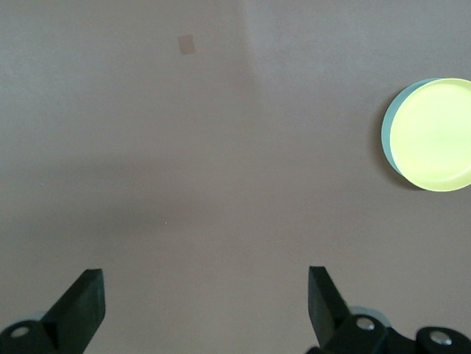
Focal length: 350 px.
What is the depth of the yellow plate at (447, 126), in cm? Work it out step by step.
Actual span ≈ 18.7 cm
Edge pixels: (446, 79), (446, 190)
Span in pixels = 190 - 79 = 111 px
Distance from the camera = focal length * actual span / span in pixels = 350 * 18.7 / 111 = 59.0 cm
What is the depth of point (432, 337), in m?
0.095
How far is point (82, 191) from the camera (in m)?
0.595
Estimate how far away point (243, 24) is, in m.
0.560
